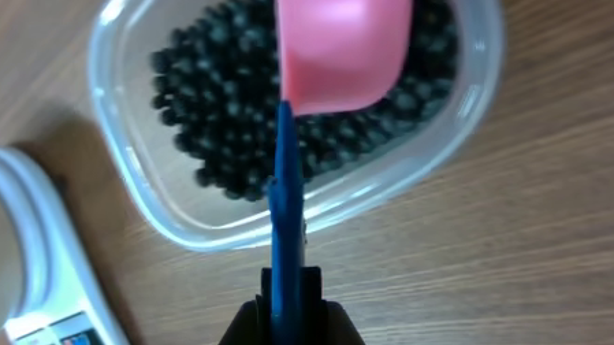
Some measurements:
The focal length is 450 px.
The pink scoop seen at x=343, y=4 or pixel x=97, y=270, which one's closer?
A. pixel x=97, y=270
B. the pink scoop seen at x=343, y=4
B
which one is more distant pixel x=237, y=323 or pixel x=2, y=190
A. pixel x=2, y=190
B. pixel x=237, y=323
A
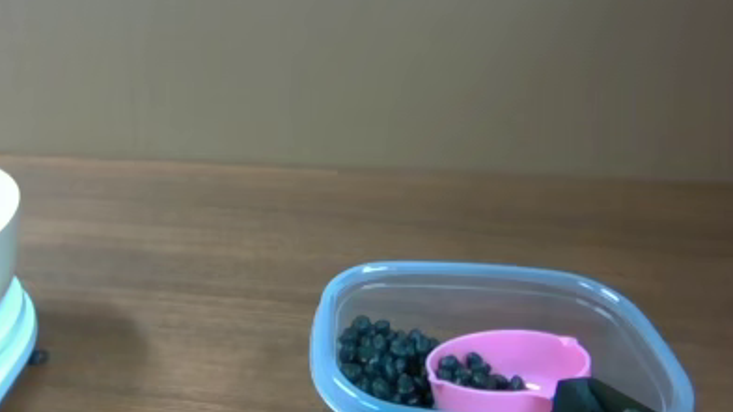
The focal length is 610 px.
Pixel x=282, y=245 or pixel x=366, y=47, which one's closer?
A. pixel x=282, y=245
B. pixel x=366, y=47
A
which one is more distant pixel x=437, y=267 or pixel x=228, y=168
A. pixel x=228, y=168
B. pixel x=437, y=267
A
